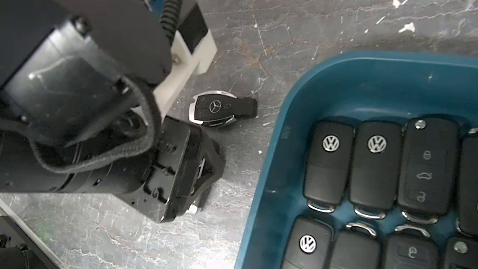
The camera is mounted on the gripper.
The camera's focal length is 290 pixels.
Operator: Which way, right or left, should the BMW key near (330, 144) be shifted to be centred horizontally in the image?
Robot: left
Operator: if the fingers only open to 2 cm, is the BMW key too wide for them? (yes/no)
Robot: yes
